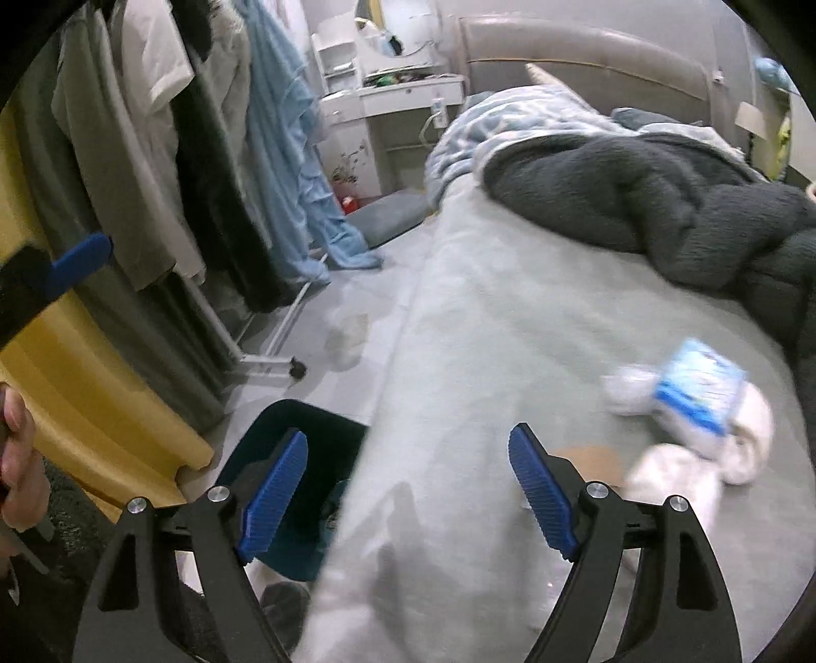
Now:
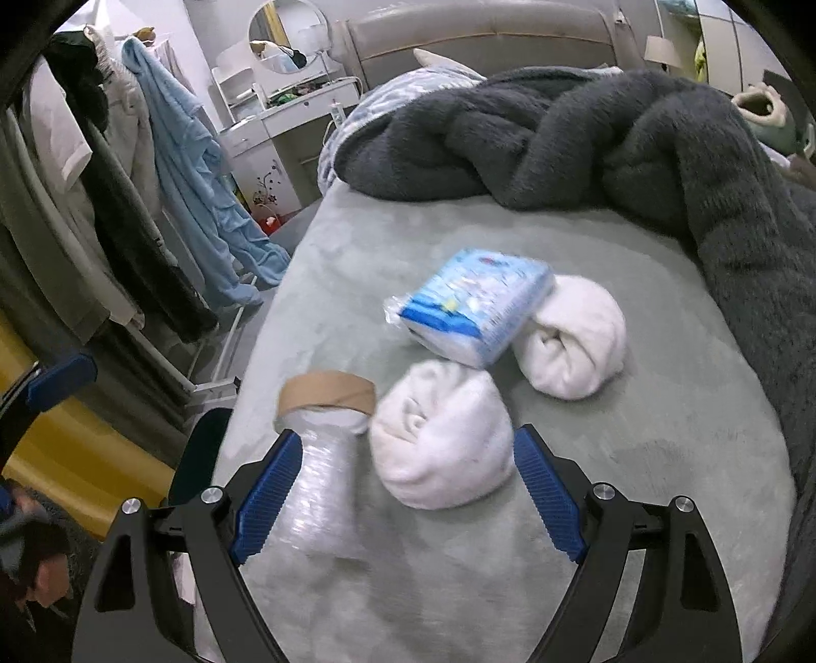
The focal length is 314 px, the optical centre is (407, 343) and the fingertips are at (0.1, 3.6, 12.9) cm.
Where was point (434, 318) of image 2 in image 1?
[685, 407]
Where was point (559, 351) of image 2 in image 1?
[736, 445]
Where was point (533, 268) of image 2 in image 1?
[738, 374]
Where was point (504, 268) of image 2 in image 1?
[722, 370]
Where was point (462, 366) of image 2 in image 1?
[700, 457]
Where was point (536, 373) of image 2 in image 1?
[723, 461]
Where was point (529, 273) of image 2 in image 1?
[736, 380]
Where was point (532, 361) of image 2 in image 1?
[723, 452]
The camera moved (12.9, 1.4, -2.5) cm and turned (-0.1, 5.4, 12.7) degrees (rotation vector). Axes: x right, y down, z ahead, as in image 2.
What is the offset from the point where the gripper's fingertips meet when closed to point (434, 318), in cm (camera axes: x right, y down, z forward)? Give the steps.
Same point in image 1: (685, 407)
Lens distortion: too large to triangulate
Estimated depth ~ 15.1 cm
Right of the camera = (x - centre x) * depth / focal length = (434 - 407) * 15.1 / 314 = 1.3 cm
Down from the camera = (y - centre y) * depth / focal length = (318 - 343) * 15.1 / 314 = -1.2 cm
Offset = (right, down, depth) - fingertips = (1.3, -1.2, 15.1) - (0.1, 3.6, 12.9) = (1.2, -4.8, 2.2) cm
Between the fingers? no
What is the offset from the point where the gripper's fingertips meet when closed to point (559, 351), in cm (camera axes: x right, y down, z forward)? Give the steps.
Same point in image 1: (736, 445)
Lens distortion: too large to triangulate
Estimated depth ~ 14.4 cm
Right of the camera ~ 7.6 cm
Down from the camera ~ 0.4 cm
Offset = (right, down, depth) - fingertips = (7.6, 0.4, 14.4) - (0.1, 3.6, 12.9) = (7.5, -3.2, 1.5) cm
Between the fingers? no
